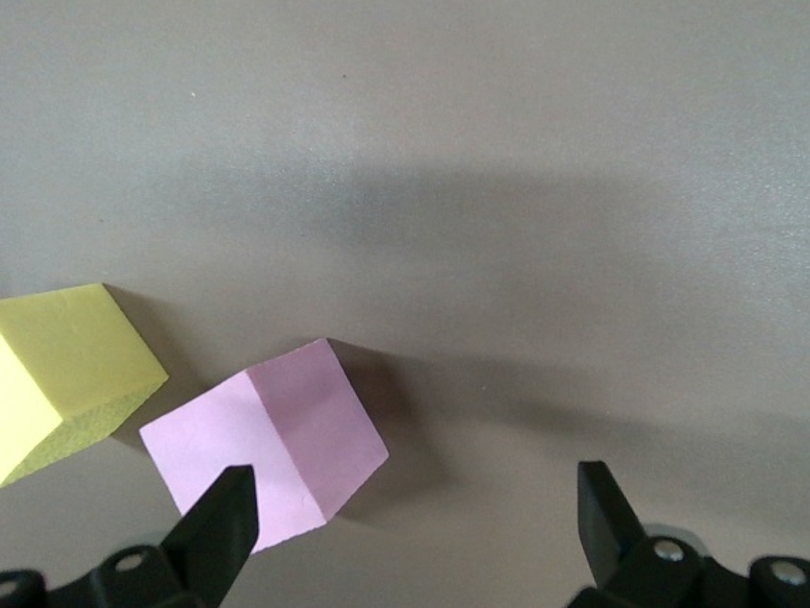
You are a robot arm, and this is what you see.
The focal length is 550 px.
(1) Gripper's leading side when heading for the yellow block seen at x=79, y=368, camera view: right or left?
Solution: left
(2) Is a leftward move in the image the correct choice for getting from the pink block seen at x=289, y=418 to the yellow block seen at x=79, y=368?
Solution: yes
